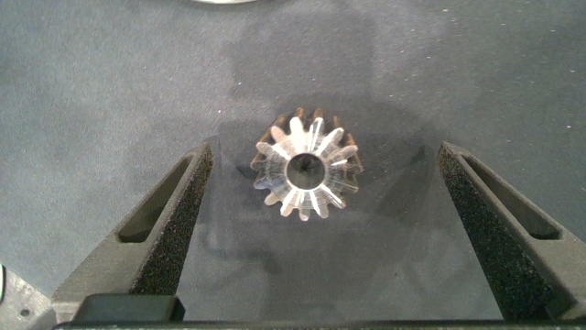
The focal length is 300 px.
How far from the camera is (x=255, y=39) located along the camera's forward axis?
122 millimetres

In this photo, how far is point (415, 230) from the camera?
147 mm

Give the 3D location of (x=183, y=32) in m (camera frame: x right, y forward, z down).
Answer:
(-0.047, 0.123, -0.055)

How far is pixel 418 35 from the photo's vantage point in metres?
0.118

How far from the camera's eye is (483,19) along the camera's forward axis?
0.114 m

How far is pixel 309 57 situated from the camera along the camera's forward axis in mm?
123

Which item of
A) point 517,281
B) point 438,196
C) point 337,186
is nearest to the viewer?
point 517,281

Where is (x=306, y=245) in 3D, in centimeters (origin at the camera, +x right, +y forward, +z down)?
(0.5, 15.4, 4.1)

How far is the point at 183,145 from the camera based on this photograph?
0.458 ft

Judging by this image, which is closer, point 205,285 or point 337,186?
point 337,186

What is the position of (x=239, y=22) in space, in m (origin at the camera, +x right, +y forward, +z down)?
(-0.023, 0.121, -0.058)

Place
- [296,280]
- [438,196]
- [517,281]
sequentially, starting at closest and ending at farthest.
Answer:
1. [517,281]
2. [438,196]
3. [296,280]

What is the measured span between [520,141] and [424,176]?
4.3 centimetres

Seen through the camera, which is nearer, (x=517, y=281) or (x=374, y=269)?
(x=517, y=281)

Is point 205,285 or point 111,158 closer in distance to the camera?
point 111,158

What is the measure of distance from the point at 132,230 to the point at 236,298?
10.5 cm

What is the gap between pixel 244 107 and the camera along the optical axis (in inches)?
5.19

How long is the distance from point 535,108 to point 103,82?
0.617ft

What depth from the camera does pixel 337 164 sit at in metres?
0.110

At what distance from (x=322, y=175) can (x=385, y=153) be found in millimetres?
39

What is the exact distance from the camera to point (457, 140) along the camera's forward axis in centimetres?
13.1

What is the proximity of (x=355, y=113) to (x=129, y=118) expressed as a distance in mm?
104

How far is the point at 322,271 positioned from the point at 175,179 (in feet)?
0.313
